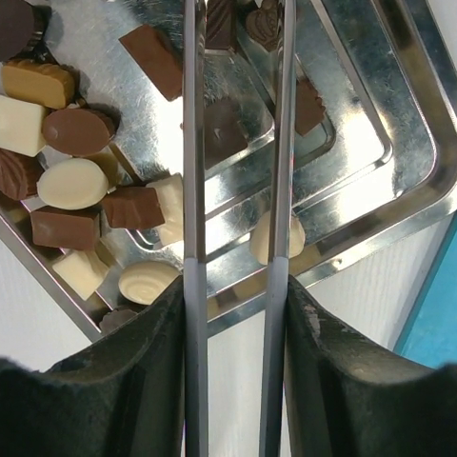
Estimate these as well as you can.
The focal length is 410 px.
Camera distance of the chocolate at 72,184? 9 inches
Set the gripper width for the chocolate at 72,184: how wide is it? 1 inch
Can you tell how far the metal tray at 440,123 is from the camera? 9 inches
